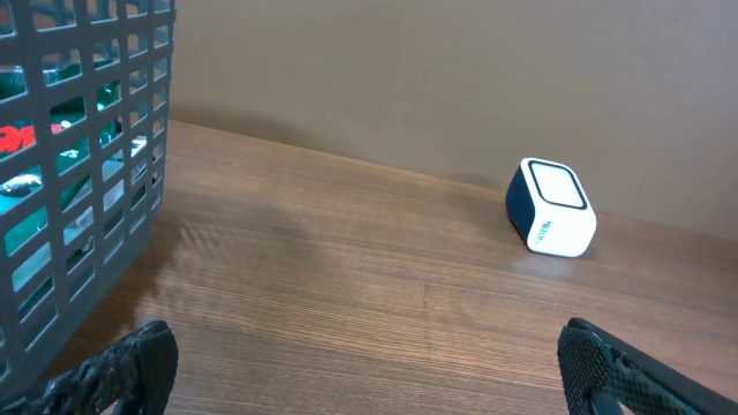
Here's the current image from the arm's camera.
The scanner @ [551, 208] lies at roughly 475 mm from the camera.
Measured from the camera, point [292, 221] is 435 mm away.
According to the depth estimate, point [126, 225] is 282 mm from the camera.
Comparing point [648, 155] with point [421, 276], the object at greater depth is point [648, 155].
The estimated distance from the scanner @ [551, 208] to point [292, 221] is 325 mm.
